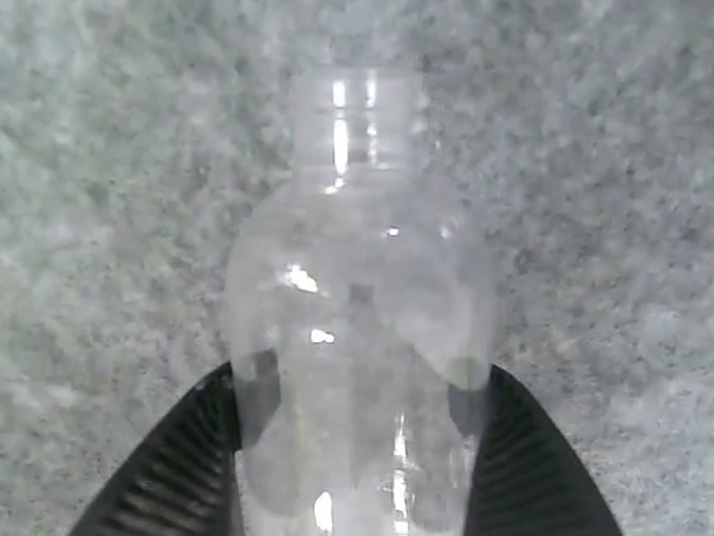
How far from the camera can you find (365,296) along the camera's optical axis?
12.1 centimetres

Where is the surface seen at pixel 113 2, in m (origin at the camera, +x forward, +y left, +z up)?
(0.114, 0.043, 0.048)

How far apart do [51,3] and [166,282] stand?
56 millimetres

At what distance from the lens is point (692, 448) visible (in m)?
0.148

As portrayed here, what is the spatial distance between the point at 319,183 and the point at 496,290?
4.5 cm

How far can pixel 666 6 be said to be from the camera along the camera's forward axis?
11.0cm

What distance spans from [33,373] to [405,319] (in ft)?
0.287

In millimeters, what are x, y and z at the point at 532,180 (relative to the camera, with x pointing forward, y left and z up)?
(123, -35, 18)

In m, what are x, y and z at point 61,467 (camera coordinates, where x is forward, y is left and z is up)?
(0.156, 0.072, -0.049)

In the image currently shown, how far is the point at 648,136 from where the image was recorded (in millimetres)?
119

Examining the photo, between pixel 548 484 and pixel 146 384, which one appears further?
pixel 146 384

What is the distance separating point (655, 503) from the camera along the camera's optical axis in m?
0.155

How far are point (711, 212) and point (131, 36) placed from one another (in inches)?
4.67

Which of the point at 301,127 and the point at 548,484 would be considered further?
the point at 301,127

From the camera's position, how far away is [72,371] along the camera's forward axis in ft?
0.477

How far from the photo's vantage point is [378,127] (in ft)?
0.372

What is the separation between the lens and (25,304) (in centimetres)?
13.9

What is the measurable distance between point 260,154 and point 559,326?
2.93 inches

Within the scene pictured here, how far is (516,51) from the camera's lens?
0.374 ft

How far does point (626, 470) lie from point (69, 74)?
0.152 metres
